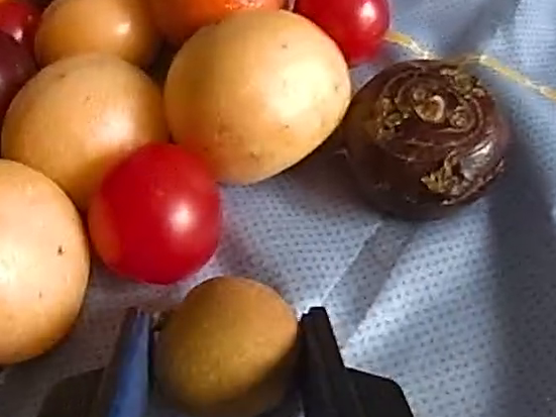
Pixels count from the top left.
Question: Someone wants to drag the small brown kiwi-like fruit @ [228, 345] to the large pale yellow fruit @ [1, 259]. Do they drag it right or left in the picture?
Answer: left

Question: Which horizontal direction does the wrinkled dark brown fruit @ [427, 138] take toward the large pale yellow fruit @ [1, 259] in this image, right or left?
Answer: left

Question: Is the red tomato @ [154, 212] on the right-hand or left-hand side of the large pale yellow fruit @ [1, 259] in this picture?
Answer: right

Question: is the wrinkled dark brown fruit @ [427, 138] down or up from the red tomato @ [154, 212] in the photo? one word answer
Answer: up

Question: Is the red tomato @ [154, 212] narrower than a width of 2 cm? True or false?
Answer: false

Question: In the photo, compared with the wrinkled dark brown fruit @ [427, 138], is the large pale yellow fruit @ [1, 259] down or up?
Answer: down

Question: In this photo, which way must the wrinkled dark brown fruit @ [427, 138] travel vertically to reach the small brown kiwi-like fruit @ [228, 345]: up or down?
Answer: down

